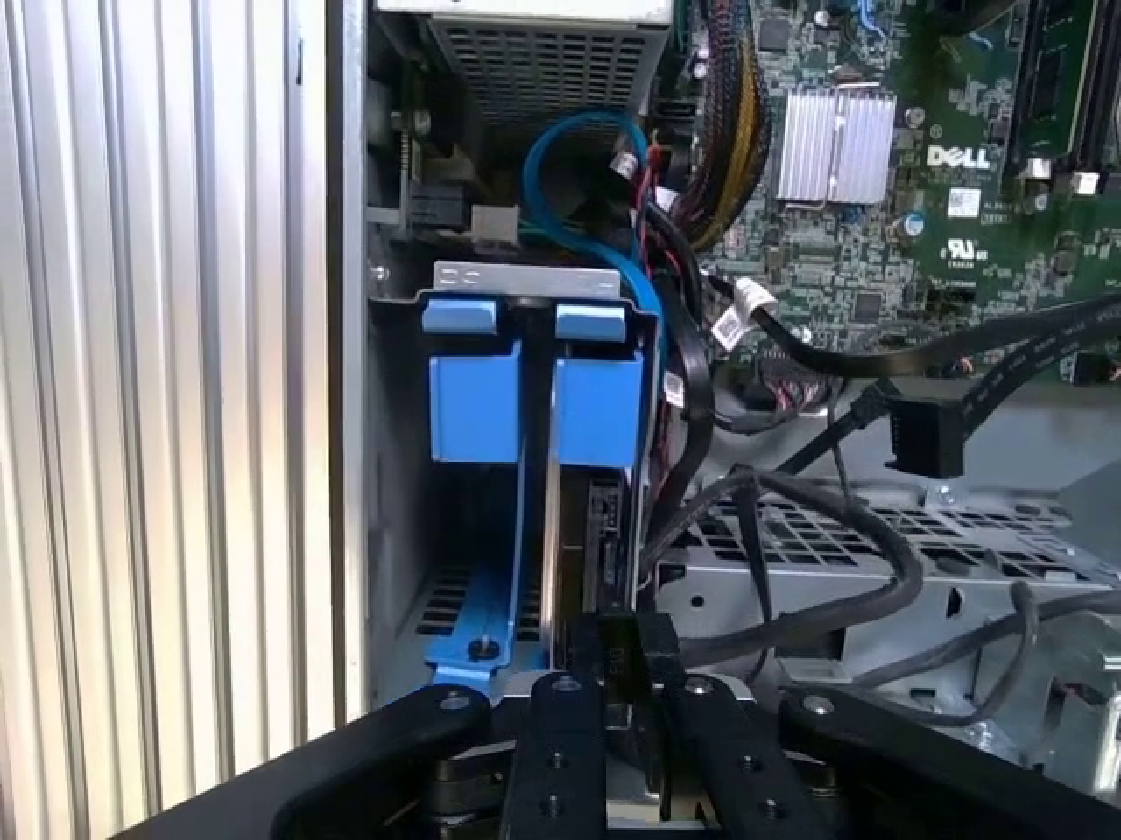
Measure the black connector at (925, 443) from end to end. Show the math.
Physical size ≈ 1.4 cm
Edges: (925, 476), (927, 399)
Apparent size = sqrt((927 - 925)^2 + (476 - 399)^2) = 77 px
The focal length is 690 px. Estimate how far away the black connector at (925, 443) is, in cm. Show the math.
Depth = focal length * physical size / apparent size = 690 * 1.4 / 77 = 12.5 cm
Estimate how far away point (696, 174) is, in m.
0.231
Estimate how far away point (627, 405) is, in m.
0.167
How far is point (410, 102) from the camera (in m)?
0.171
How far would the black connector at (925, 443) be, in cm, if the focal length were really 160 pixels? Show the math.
Depth = focal length * physical size / apparent size = 160 * 1.4 / 77 = 2.9 cm
